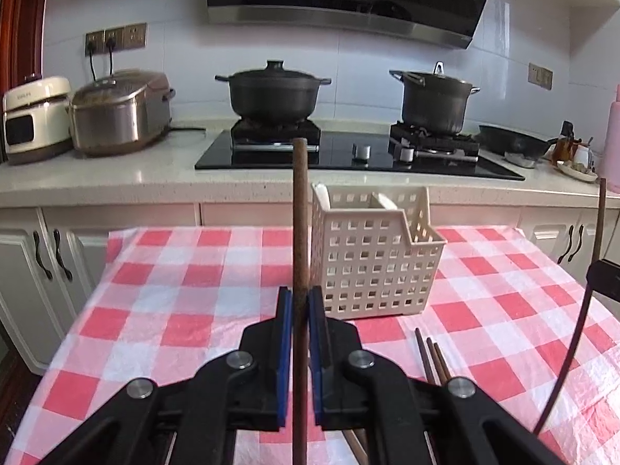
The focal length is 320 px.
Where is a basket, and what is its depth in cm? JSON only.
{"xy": [373, 257], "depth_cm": 33.6}
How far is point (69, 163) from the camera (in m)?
0.67
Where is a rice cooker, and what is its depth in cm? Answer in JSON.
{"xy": [35, 109], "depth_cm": 63.2}
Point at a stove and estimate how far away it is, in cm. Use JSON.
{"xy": [407, 148], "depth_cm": 67.8}
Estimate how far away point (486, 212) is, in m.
0.64
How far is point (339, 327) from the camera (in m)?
0.09
